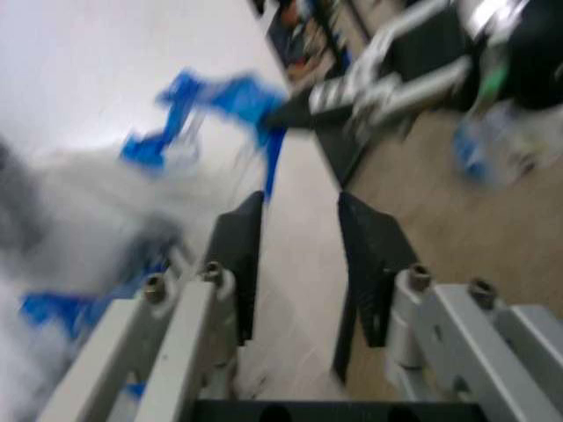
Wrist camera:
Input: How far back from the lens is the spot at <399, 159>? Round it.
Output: About 95 centimetres.
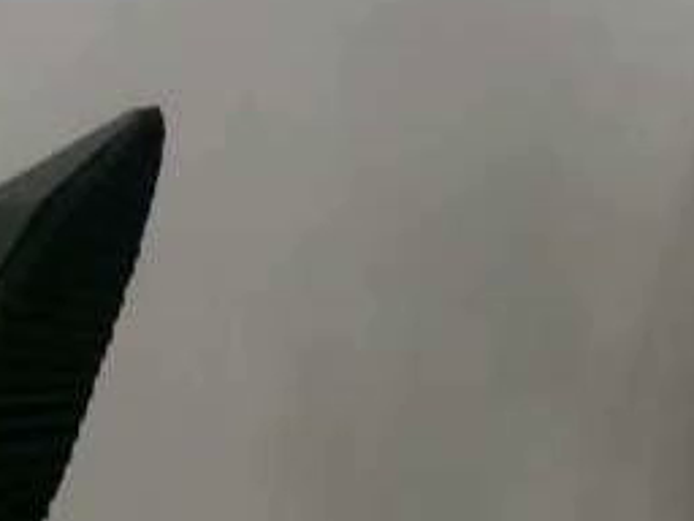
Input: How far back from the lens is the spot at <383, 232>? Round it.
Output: About 43 centimetres.
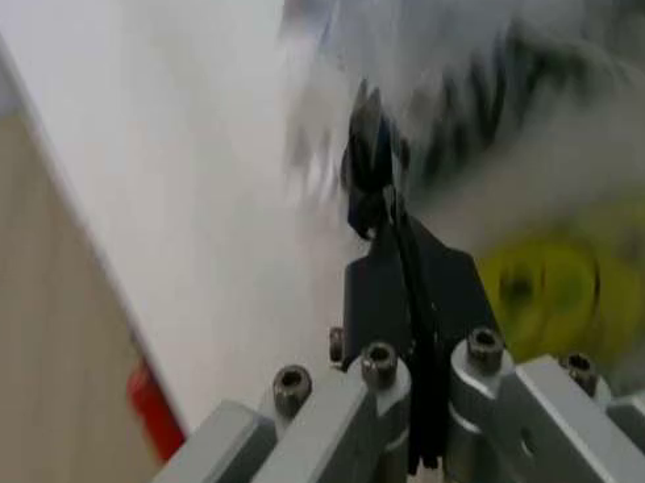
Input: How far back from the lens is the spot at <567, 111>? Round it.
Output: About 21 centimetres.
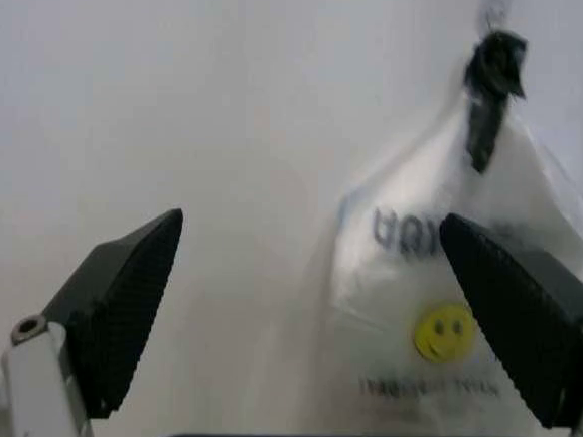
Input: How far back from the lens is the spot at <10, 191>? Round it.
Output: About 34 centimetres.
